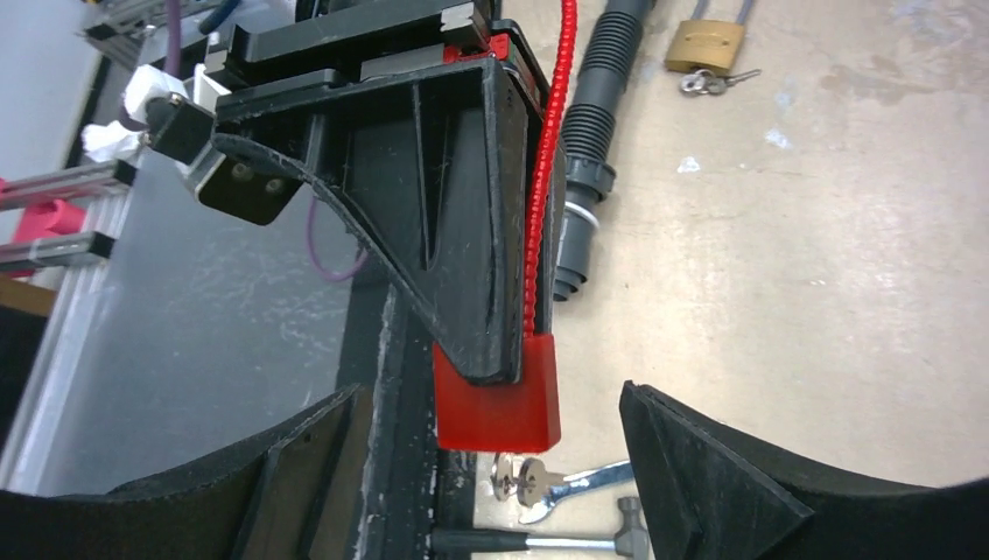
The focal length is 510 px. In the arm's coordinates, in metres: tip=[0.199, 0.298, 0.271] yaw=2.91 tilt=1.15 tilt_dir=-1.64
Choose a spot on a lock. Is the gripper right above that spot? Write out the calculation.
Lock: at (496, 404)
Going straight down, the gripper lands at: (497, 376)
Error right in the image ≈ 0.004 m
Error up in the image ≈ -0.009 m
Image right, in the arm's axes = (cos(yaw), sin(yaw)) = (cos(2.91), sin(2.91)) = (-0.973, 0.230)
Image up, in the arm's axes = (-sin(yaw), cos(yaw)) = (-0.230, -0.973)
Move = error right × image right + error up × image up = 0.004 × (-0.973, 0.230) + (-0.009) × (-0.230, -0.973) = (-0.002, 0.010) m
New position = tip + move = (0.199, 0.298) + (-0.002, 0.010) = (0.197, 0.308) m
Distance to move = √((-0.002)² + 0.010²) = 0.010 m
Lined up (within 0.02 m)? 0.010 < 0.02, so yes
